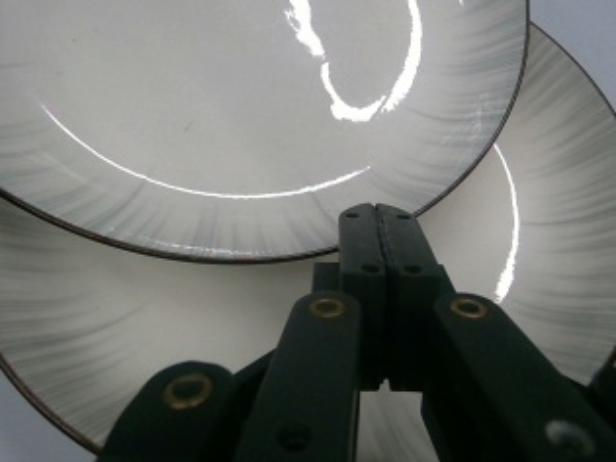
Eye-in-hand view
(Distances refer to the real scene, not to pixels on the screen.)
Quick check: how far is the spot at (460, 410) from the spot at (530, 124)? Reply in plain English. Around 113 millimetres.
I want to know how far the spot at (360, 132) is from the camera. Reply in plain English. 153 millimetres or so.
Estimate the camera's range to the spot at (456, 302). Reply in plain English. 70 millimetres or so.
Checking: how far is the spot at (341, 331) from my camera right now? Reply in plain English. 65 millimetres from the camera.
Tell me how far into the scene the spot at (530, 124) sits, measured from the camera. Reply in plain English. Around 138 millimetres.
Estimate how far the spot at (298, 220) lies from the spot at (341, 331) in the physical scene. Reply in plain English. Somewhere around 68 millimetres.
